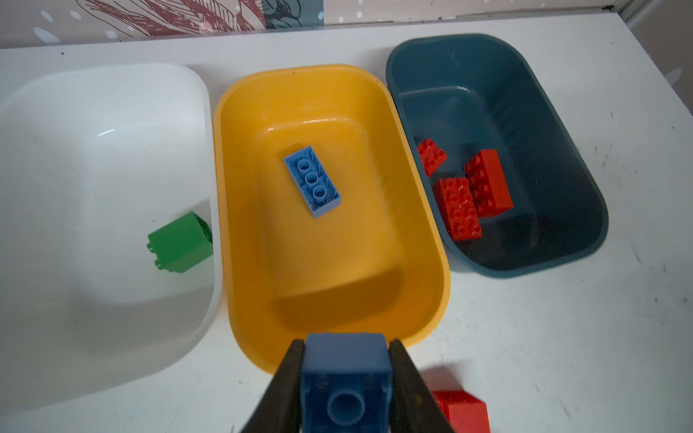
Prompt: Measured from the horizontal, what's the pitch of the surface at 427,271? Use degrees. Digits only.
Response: 84

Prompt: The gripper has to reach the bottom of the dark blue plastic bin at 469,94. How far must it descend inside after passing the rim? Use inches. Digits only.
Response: 2.5

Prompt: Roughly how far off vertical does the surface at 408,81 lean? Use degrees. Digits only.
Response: 10

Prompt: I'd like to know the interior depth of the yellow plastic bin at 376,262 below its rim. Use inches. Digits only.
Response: 2.4

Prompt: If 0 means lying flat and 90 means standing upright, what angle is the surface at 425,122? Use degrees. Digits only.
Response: 2

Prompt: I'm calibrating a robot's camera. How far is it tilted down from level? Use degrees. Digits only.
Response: 71

